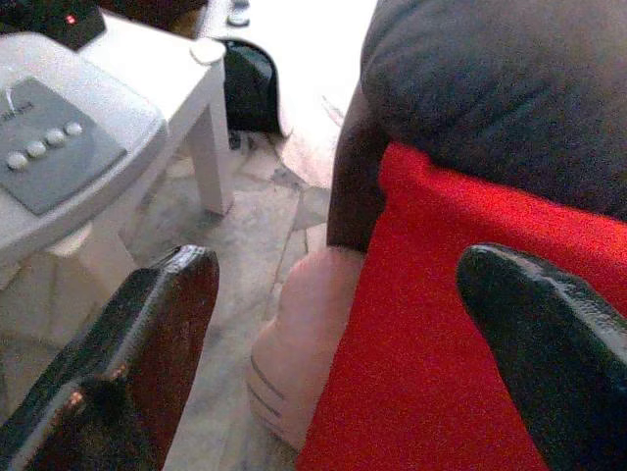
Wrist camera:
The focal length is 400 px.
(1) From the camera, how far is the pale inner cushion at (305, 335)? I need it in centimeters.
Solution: 43.1
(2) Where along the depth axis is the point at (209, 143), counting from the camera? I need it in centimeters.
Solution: 62.2
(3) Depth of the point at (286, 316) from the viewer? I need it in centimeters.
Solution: 44.6
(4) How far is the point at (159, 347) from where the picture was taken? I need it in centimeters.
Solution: 6.7
